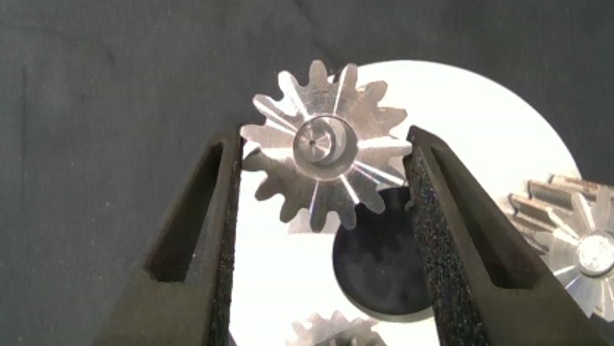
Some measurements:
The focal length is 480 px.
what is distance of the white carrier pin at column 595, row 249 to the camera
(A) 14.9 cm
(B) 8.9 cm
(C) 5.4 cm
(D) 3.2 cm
A
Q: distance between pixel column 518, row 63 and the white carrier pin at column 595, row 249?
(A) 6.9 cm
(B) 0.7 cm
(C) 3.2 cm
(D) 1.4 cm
A
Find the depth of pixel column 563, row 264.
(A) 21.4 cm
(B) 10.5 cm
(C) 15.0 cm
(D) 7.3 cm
C
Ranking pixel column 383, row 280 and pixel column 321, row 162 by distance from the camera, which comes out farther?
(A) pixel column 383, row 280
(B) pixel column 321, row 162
A
